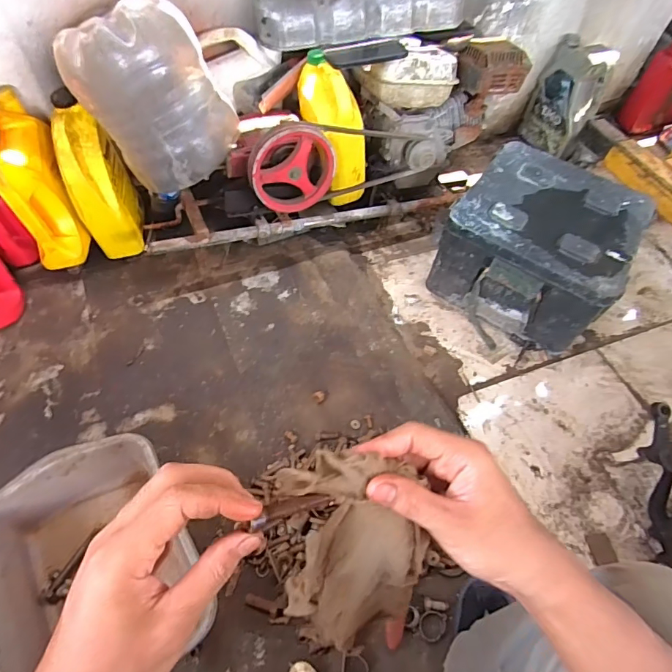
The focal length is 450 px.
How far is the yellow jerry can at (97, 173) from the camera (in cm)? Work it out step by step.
Endpoints: (55, 91), (132, 256)
True size ≈ 41.1 cm
Apparent size = sqrt((132 - 55)^2 + (256 - 91)^2) = 182 px
Depth = focal length * true size / apparent size = 450 * 41.1 / 182 = 101.6 cm
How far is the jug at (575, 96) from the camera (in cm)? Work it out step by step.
Endpoints: (598, 44), (551, 155)
True size ≈ 36.1 cm
Apparent size = sqrt((598 - 551)^2 + (155 - 44)^2) = 121 px
Depth = focal length * true size / apparent size = 450 * 36.1 / 121 = 134.3 cm
